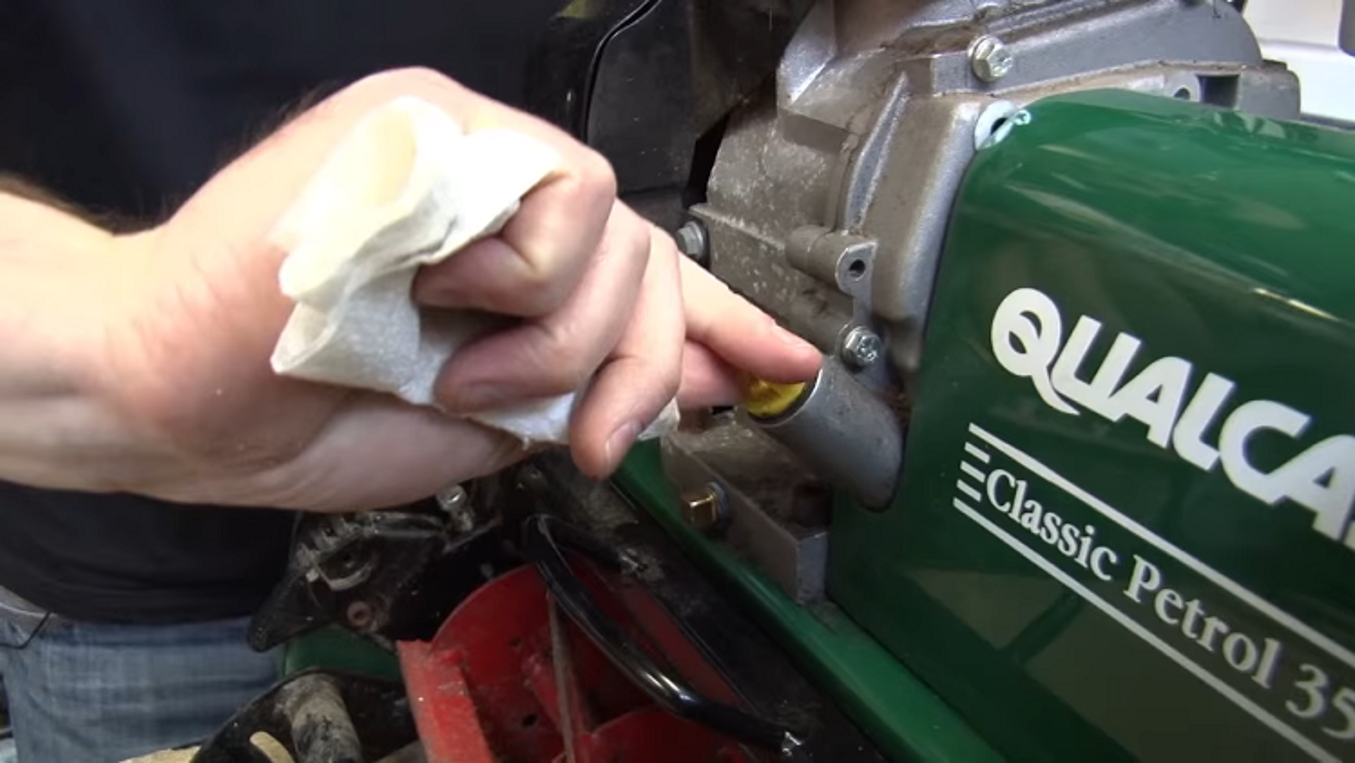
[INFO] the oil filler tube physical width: 0.03 m
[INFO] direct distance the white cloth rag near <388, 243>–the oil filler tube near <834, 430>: 0.23 m
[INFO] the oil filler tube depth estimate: 0.50 m
